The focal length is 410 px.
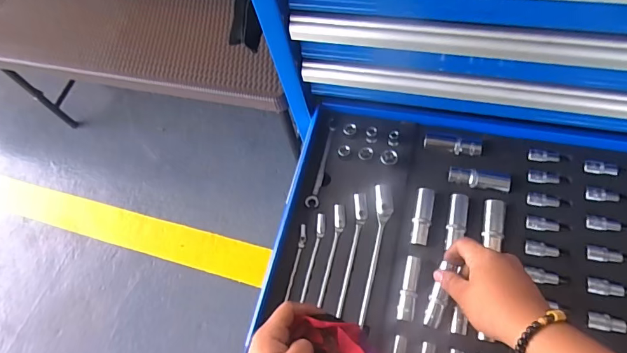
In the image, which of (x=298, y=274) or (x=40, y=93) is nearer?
(x=298, y=274)

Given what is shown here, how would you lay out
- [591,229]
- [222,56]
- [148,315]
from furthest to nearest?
[148,315] > [222,56] > [591,229]

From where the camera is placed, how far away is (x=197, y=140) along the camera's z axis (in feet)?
4.416

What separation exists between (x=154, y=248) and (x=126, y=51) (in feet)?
1.836

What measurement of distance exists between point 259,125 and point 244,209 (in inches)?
10.95

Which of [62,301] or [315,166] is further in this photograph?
[62,301]

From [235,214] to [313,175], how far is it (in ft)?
2.195

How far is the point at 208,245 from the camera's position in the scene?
3.887ft

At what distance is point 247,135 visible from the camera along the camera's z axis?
4.282 feet

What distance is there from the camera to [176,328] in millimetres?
1111

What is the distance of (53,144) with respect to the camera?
1410 millimetres

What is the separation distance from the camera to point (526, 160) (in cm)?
54.5

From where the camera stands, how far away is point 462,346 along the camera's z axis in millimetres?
464

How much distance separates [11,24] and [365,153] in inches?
41.49

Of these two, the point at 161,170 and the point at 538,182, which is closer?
the point at 538,182

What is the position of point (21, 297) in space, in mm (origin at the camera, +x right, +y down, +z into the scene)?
(-862, 356, 1225)

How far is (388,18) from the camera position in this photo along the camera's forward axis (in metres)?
0.490

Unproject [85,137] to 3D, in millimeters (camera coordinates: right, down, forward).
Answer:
(-779, -135, 1405)

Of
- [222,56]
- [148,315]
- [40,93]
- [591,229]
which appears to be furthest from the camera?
[40,93]

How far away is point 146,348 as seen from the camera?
43.55 inches

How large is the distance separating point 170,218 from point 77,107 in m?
0.535

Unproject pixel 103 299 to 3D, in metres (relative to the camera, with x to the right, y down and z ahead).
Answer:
(-0.596, 0.350, 1.174)

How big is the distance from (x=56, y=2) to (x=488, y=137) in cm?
111.5
